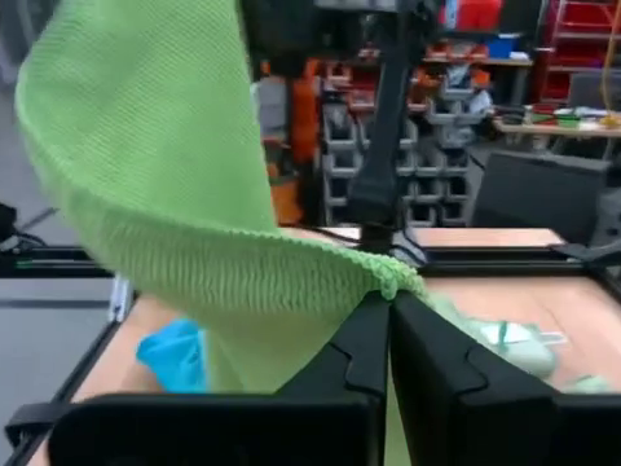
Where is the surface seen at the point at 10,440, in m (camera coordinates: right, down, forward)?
(-0.291, 0.203, 0.430)

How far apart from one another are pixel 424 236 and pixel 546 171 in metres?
1.387

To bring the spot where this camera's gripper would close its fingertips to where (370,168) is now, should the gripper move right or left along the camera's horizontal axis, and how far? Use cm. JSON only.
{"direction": "right", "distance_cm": 7.0}

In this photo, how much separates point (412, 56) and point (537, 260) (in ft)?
1.290

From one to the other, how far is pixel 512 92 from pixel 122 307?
4.377 metres

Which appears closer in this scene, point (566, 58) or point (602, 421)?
point (602, 421)

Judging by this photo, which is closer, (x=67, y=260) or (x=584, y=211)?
(x=67, y=260)

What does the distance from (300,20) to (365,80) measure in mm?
2071

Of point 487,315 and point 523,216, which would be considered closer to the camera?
point 487,315

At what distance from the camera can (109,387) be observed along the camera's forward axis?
0.478 metres

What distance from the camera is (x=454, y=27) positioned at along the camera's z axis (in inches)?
77.49

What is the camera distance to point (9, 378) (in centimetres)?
158.0

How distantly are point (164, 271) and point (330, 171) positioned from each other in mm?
2161

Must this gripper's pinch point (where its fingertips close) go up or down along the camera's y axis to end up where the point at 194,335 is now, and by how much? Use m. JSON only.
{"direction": "down", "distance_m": 0.097}

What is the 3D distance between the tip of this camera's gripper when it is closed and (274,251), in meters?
0.032

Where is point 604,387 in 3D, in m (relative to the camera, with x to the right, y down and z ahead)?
(0.307, 0.161, 0.409)

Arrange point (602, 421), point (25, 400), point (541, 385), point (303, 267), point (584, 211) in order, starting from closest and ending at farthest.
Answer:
point (602, 421)
point (541, 385)
point (303, 267)
point (25, 400)
point (584, 211)

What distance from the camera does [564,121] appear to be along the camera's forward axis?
2108 mm

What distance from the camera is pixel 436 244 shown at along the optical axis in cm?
74.7

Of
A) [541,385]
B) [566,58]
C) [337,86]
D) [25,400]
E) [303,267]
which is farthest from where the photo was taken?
[566,58]

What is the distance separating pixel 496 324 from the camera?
52.0cm

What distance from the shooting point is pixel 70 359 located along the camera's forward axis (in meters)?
1.656

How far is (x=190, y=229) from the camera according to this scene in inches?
4.45

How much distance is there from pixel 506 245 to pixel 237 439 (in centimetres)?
79.4

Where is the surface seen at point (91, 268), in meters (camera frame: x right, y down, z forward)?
(-0.339, 0.055, 0.679)

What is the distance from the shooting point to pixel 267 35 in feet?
0.806

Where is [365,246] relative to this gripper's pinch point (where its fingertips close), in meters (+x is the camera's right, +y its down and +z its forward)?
(0.068, 0.002, 0.548)
